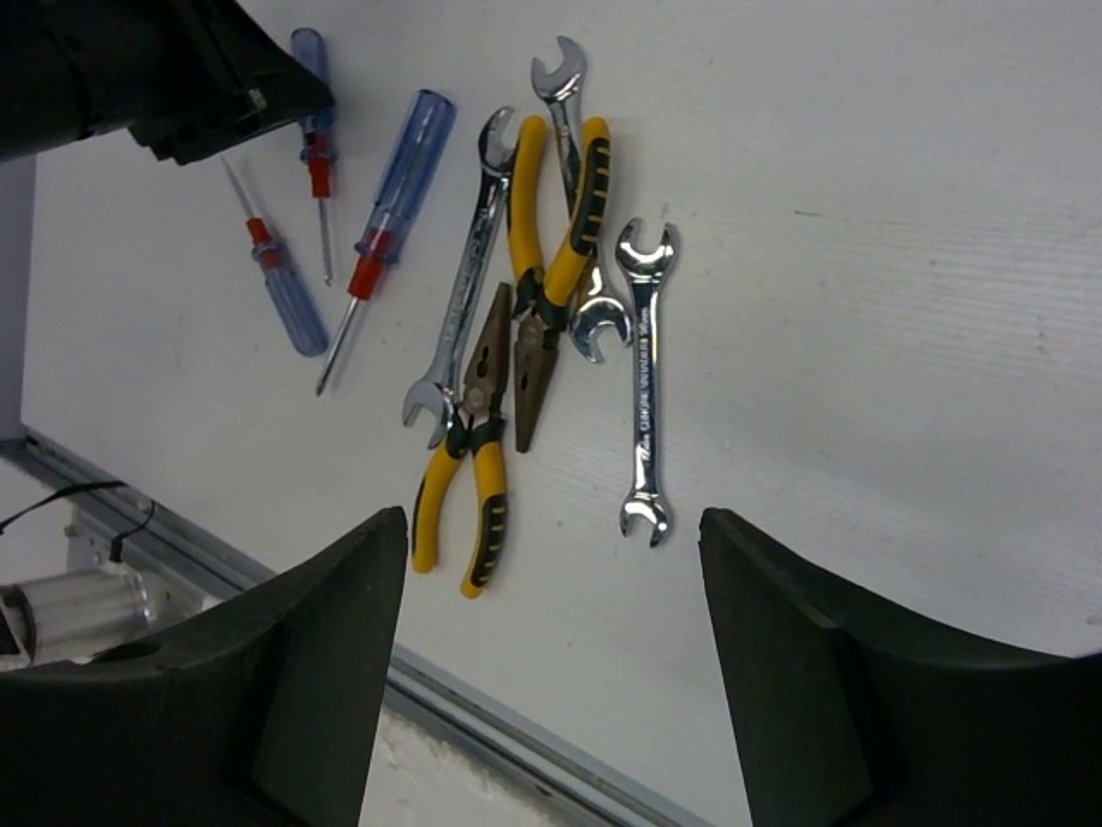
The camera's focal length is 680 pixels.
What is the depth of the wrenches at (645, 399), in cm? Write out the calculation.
True size ≈ 12.3 cm
Endpoints: (645, 252), (645, 519)
Size in pixels = 519 − 252 = 267 px
Depth = focal length × true size ÷ size in pixels = 680 × 12.3 ÷ 267 = 31.3 cm
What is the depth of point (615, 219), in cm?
31.8
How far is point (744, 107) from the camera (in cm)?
28.6
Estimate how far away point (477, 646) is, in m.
0.37
